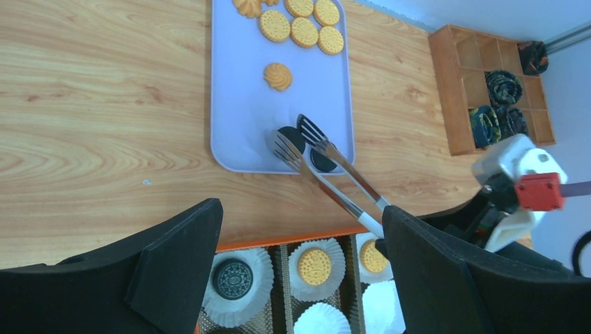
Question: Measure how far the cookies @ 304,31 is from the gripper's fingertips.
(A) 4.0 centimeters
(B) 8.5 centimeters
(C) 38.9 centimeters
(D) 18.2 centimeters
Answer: C

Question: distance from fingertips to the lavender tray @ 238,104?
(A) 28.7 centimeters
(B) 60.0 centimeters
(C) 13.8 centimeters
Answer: A

